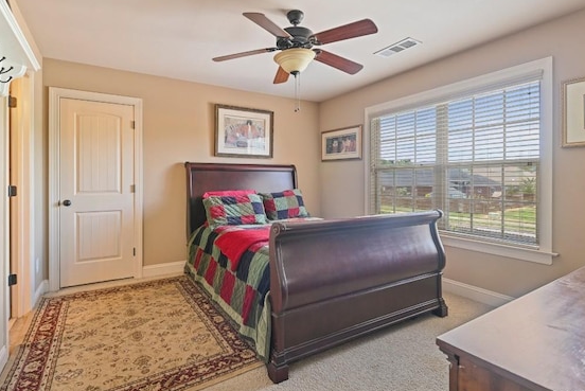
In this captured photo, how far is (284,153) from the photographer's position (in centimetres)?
483

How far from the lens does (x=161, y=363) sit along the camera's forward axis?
2.05 meters

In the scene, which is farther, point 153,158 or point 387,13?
point 153,158

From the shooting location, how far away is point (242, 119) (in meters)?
4.36

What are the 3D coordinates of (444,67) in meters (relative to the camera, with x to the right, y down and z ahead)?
(1.61, -1.37, 3.30)

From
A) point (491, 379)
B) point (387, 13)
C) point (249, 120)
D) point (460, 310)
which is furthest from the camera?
point (249, 120)

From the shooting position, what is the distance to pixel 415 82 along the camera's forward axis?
142 inches

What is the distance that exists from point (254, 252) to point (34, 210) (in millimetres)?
2230

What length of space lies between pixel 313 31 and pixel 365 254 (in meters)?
1.94

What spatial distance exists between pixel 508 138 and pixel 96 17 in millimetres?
3700

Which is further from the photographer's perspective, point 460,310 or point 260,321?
point 460,310

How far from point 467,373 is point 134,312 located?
2790mm

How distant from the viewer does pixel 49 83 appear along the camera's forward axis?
3.19 m

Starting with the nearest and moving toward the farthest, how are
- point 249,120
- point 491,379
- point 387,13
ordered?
point 491,379 → point 387,13 → point 249,120

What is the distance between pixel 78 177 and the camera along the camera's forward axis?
3369 millimetres

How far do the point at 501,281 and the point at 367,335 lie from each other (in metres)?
1.49

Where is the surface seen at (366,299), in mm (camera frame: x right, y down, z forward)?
(533, 753, 2318)

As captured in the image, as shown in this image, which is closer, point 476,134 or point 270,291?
point 270,291

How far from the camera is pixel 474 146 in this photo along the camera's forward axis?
3150mm

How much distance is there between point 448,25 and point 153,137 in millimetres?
3337

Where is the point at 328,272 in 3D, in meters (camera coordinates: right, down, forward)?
(0.23, 0.51, 2.09)

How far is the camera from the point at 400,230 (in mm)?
2568

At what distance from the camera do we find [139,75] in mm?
3662
